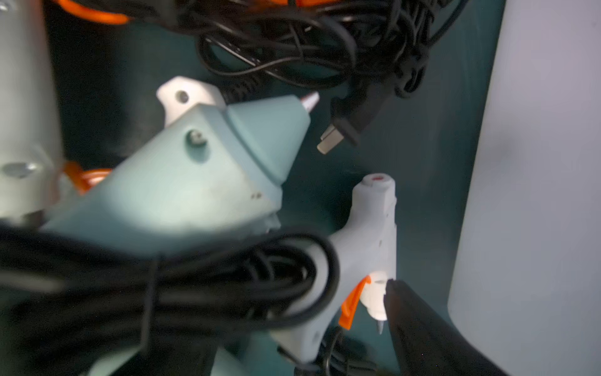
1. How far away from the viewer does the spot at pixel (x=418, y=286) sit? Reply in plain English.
Along the camera's viewing axis, the spot at pixel (x=418, y=286) is 19.5 cm out.
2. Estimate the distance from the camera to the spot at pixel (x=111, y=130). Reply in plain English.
The depth of the spot at pixel (x=111, y=130) is 10.0 cm.
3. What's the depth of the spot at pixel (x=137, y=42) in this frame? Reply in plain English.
In camera coordinates, the spot at pixel (x=137, y=42) has a depth of 9.6 cm.
